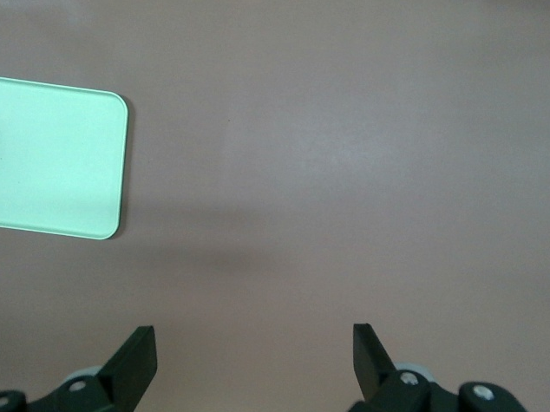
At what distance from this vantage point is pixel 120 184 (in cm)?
60.8

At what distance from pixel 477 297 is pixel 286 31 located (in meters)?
0.596

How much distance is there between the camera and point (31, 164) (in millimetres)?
607

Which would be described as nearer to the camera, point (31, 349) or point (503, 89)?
point (503, 89)

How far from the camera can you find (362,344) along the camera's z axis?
0.131 meters

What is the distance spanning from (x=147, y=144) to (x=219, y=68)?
0.185m

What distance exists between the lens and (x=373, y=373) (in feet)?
0.379

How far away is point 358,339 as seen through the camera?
0.450 ft

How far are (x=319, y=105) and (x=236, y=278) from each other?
0.348m

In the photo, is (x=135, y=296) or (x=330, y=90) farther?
(x=135, y=296)

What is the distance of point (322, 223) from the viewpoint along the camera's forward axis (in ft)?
2.004

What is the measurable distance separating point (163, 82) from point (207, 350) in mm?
502

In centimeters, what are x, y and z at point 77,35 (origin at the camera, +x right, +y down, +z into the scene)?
(-34.5, -29.8, 58.6)

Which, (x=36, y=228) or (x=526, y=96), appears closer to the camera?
(x=526, y=96)

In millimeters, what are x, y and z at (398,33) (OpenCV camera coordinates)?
(214, -299, 576)

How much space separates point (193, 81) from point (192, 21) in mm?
103

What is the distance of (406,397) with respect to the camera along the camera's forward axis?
9.4cm

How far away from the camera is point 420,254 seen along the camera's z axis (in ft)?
2.011

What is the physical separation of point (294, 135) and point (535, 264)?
0.504 meters

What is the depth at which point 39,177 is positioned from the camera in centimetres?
60.9

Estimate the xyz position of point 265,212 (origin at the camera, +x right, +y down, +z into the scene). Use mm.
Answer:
(-16, 11, 611)
